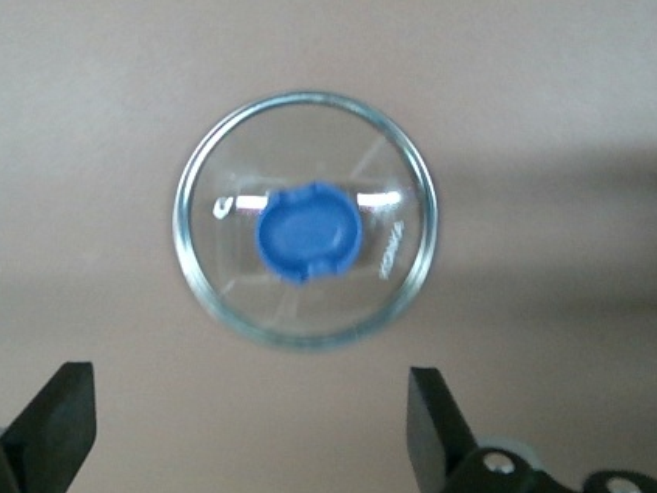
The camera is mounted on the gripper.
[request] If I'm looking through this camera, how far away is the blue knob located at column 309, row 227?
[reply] 33.2 centimeters
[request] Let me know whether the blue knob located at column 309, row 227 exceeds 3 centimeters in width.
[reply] yes
